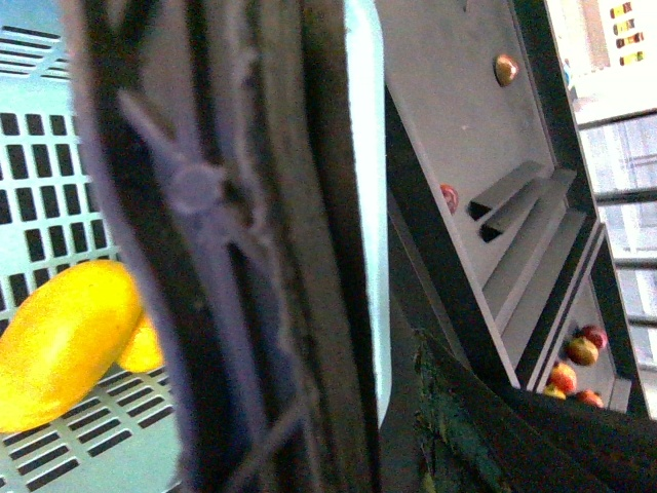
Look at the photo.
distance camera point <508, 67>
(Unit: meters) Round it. 0.97 m
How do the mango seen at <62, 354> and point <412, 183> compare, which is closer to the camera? the mango seen at <62, 354>
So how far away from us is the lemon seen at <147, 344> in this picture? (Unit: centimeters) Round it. 27 cm
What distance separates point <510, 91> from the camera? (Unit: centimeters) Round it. 102 cm
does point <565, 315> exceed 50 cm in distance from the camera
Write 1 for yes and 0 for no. 1
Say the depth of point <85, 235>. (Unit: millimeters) 298 mm
